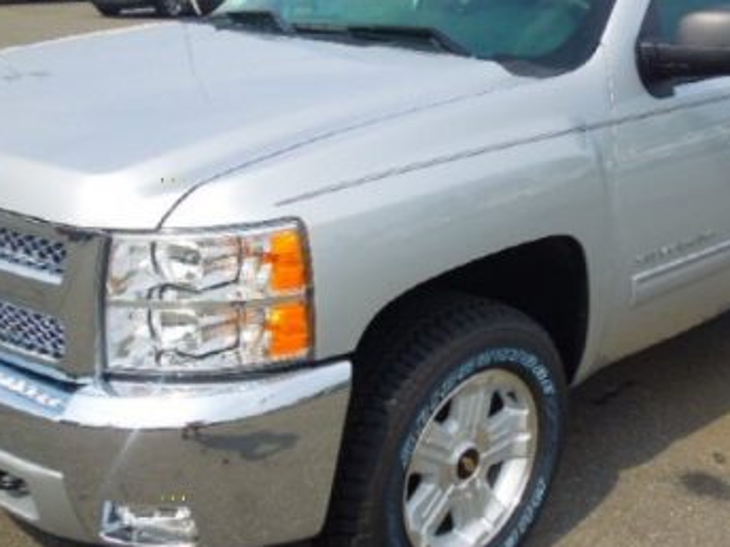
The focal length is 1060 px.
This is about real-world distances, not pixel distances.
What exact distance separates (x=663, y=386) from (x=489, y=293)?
148 cm

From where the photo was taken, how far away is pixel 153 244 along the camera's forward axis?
7.04 ft

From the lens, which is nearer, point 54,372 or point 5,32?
point 54,372

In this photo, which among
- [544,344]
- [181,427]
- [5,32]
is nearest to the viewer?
[181,427]

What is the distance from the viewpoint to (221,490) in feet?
7.34

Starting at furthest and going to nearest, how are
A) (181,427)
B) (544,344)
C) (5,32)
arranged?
1. (5,32)
2. (544,344)
3. (181,427)

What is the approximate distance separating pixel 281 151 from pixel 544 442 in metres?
1.23

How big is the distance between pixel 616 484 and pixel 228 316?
1.78 m

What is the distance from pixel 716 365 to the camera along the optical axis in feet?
14.4

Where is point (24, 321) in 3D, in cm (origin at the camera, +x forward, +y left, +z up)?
(236, 75, -10)

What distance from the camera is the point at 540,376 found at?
2876 millimetres

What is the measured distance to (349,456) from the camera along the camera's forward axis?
247 centimetres

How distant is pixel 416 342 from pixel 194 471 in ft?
2.10

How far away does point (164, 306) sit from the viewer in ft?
7.14

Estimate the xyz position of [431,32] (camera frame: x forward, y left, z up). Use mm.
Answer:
(3124, -199, 715)

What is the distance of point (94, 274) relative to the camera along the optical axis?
218 centimetres

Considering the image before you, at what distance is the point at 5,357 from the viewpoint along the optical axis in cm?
242

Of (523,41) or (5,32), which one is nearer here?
(523,41)

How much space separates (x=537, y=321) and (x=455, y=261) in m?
0.69

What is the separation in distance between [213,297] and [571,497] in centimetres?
168

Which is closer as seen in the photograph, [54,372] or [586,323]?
[54,372]

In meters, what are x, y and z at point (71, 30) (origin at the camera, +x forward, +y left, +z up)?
(18.41, 5.05, 4.18)

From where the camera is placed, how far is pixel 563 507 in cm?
330
